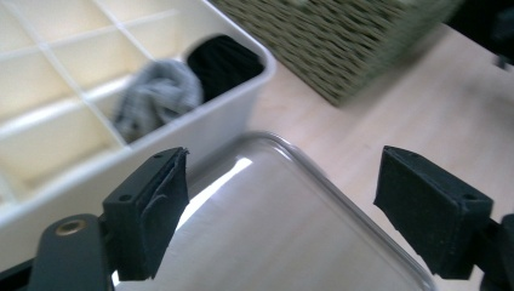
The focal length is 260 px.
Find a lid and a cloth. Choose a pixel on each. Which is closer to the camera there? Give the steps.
Lid: pixel (273, 233), depth ≈ 20.1 cm
Cloth: pixel (163, 92), depth ≈ 15.5 cm
Comparison: 15.5 < 20.1
Closer: cloth
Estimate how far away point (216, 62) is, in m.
0.192
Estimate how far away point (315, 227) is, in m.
0.211
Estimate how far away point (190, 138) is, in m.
0.168
